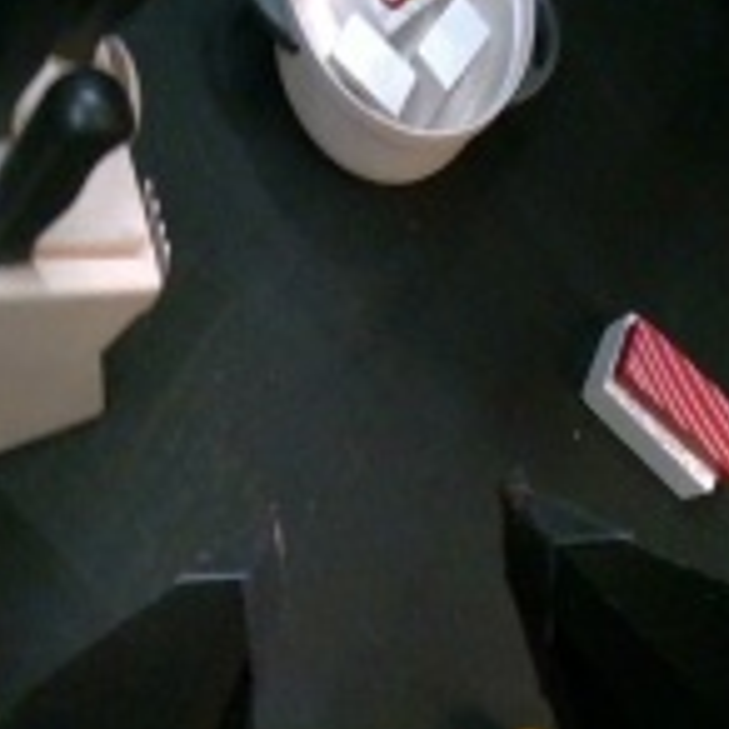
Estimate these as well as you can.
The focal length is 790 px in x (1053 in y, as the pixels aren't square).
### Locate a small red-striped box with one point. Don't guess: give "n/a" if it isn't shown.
column 671, row 406

